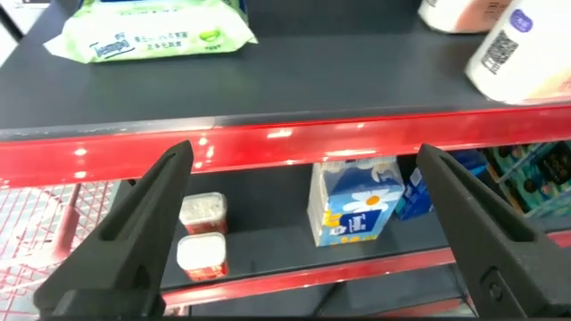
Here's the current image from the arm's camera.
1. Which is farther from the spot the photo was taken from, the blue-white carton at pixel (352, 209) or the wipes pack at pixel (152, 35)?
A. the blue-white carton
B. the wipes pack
A
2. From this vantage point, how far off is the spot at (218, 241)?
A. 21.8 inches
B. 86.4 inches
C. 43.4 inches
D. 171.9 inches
A
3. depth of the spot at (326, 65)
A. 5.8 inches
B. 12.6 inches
B
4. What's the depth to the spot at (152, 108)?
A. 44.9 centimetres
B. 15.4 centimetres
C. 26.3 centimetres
C
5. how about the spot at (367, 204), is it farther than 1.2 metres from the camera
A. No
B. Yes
A
